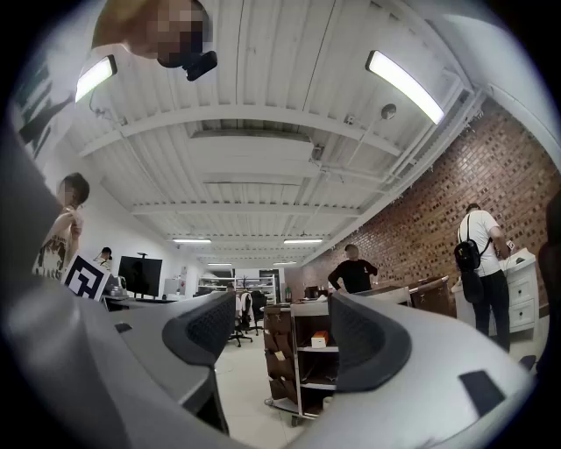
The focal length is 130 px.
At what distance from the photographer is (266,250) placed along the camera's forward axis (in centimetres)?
465.0

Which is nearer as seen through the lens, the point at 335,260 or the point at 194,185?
the point at 194,185

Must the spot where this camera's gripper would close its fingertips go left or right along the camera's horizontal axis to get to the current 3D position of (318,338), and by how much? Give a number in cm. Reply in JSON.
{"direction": "right", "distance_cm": 24.4}

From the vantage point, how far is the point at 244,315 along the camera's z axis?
2.554 m

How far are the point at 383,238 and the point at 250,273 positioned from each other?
156.79 inches

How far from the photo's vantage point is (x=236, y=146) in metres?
1.300

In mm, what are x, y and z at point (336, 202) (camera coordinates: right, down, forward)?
(1276, -552, 2967)

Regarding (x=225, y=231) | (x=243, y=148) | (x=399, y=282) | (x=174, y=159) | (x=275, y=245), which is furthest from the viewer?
(x=275, y=245)

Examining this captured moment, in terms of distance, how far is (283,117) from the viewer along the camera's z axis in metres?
1.190

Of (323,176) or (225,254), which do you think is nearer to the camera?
(323,176)

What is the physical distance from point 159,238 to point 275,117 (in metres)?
4.651

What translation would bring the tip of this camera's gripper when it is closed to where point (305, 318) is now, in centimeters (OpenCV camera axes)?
(20.4, 73.1, 86.4)

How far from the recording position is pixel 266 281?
14.013ft

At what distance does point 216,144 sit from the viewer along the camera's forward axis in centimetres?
124.0

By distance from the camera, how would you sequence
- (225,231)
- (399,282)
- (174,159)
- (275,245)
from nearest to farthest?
(174,159) → (399,282) → (225,231) → (275,245)

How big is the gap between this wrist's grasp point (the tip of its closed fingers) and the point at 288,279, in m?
5.396

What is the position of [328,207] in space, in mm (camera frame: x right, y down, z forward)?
(1124, -441, 3100)

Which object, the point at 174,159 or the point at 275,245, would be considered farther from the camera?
the point at 275,245

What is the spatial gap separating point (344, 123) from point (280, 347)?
7.962 ft

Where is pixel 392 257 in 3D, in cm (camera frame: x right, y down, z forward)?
(222.6, 64.4, 218.4)

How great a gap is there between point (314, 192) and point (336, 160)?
2.645 ft

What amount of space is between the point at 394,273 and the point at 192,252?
6144 mm

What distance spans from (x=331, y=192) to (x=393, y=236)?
156.1cm

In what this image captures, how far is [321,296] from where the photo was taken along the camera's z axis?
3.493 feet

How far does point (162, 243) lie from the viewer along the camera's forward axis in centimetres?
342.1

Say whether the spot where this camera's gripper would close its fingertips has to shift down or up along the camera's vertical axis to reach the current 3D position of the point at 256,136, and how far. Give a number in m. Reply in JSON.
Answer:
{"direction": "up", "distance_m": 1.011}

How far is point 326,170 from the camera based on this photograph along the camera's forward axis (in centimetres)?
171.2
